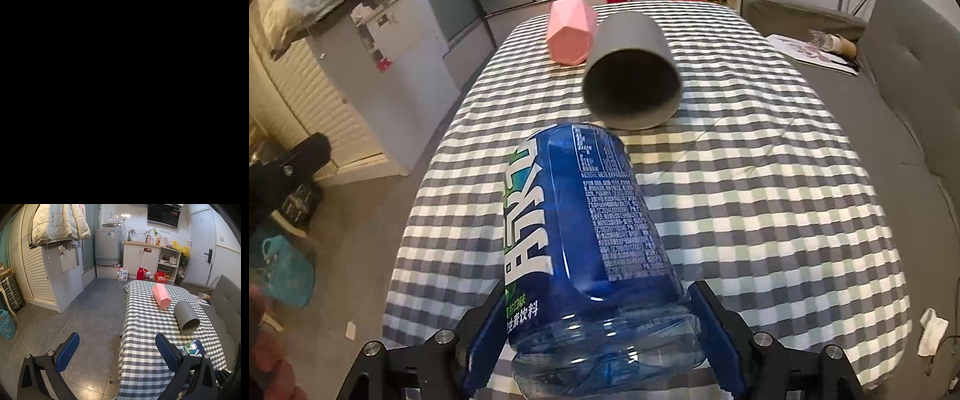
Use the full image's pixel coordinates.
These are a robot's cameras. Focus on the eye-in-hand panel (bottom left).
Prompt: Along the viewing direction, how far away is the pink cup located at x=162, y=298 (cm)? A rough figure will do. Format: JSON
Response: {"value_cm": 30}

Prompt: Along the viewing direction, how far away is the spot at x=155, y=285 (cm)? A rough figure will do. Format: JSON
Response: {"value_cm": 36}

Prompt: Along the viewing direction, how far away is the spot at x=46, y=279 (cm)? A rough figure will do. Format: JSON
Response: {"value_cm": 79}

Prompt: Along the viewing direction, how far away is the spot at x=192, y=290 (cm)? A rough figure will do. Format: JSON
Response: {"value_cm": 83}

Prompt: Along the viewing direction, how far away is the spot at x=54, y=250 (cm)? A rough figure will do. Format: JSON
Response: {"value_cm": 68}

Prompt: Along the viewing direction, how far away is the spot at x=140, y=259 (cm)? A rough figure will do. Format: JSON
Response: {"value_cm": 160}

